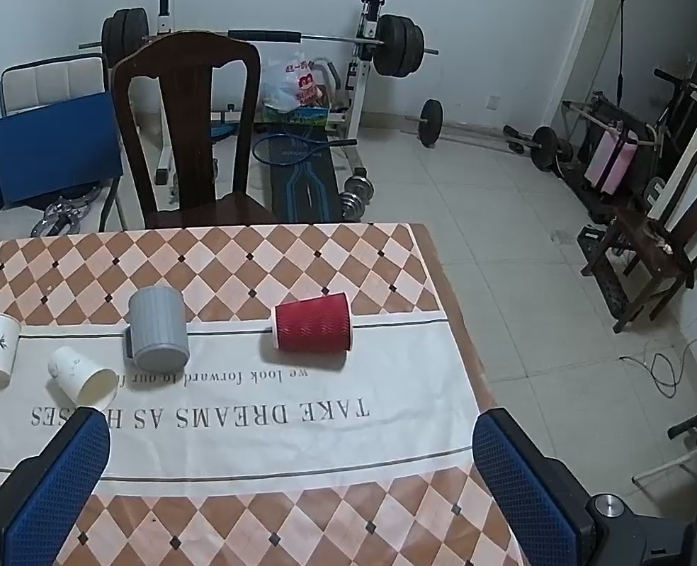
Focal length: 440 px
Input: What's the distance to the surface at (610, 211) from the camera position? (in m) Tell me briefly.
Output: The surface at (610, 211) sits 2.349 m from the camera.
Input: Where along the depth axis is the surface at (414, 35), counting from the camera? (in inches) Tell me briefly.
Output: The surface at (414, 35) appears at a camera distance of 70.2 in.
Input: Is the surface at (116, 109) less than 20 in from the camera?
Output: no
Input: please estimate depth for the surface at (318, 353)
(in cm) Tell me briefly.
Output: The surface at (318, 353) appears at a camera distance of 62.8 cm.
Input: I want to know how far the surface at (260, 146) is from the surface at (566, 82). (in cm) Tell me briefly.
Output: Measured in 3D, the distance from the surface at (260, 146) to the surface at (566, 82) is 213.5 cm.
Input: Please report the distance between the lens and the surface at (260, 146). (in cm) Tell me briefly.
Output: The surface at (260, 146) lies at roughly 192.8 cm from the camera.
